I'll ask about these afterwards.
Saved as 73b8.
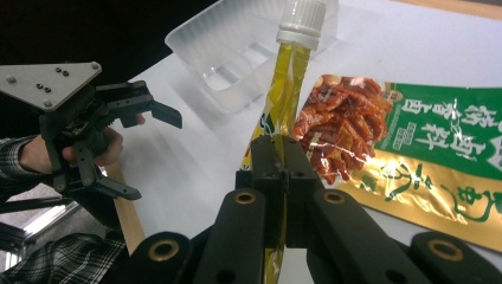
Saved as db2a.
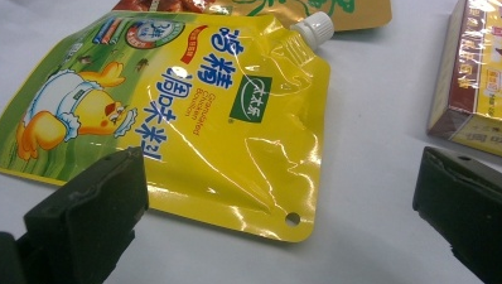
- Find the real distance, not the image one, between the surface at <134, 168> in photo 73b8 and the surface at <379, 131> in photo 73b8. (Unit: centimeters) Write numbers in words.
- Thirty-two centimetres.
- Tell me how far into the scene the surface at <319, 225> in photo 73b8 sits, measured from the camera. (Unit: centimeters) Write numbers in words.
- Seven centimetres.
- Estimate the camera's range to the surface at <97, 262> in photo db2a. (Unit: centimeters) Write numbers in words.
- Six centimetres.
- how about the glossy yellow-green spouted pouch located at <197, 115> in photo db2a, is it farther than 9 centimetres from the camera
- Yep.
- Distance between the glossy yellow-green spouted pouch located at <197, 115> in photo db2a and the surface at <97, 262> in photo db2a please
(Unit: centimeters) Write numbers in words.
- Ten centimetres.
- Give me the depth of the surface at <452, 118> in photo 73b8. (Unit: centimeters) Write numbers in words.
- Twenty-five centimetres.
